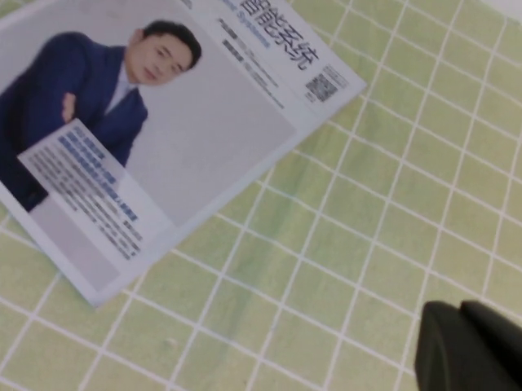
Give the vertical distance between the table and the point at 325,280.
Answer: 0.000 meters
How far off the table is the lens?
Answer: 0.355 meters
